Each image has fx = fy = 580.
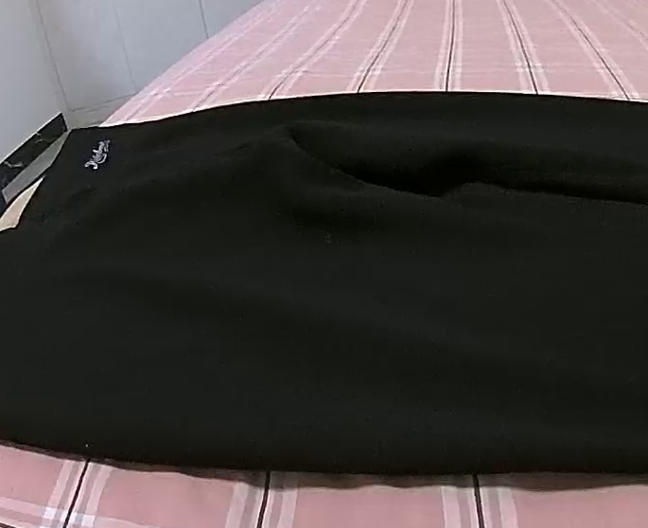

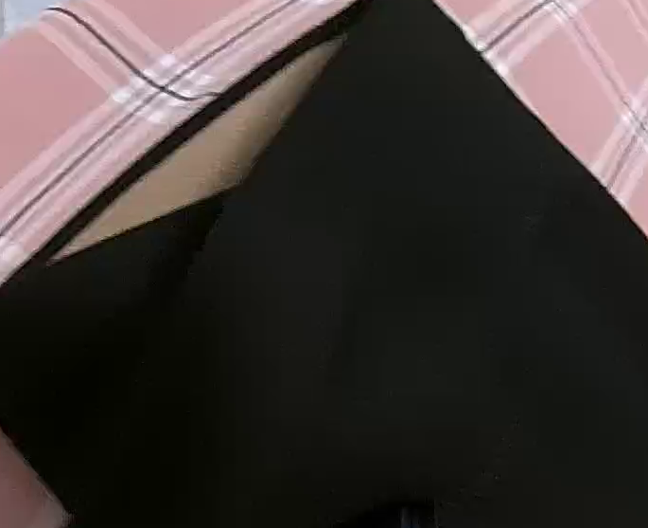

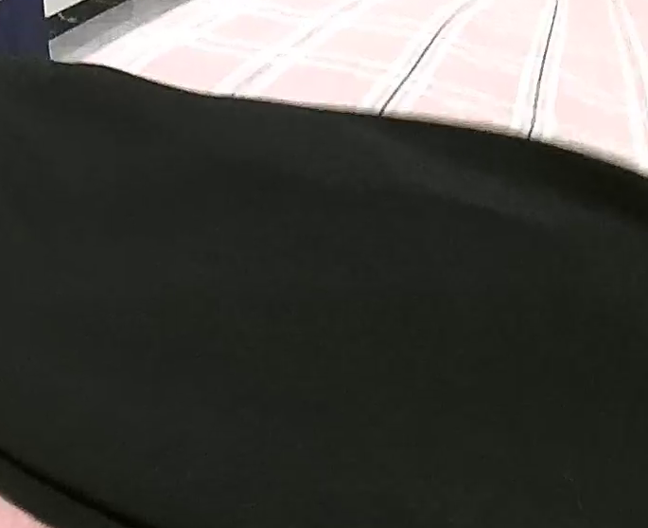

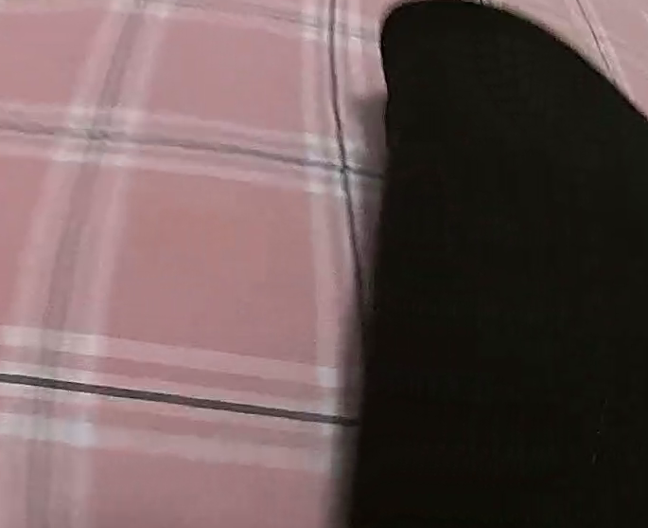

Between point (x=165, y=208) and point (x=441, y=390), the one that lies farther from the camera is point (x=165, y=208).
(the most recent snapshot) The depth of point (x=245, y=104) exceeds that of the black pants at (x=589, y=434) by 6.2 cm.
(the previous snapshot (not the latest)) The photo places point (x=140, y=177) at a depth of 20.9 cm.
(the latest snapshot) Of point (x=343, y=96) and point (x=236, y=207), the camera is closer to point (x=236, y=207).
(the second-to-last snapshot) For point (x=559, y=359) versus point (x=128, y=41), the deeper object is point (x=128, y=41).
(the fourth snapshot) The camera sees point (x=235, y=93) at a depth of 19.5 cm.
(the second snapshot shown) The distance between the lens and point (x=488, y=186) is 18.3 cm.
